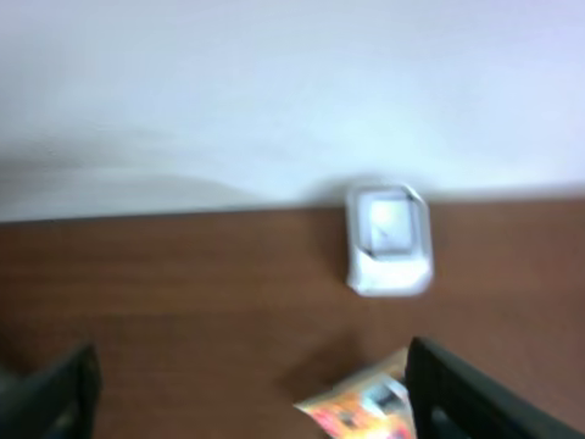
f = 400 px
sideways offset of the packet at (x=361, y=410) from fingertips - 110 mm right
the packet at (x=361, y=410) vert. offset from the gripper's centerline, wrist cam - 289 mm down
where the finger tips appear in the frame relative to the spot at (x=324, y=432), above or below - above
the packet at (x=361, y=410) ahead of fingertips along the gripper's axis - 214 mm
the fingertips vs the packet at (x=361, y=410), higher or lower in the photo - higher
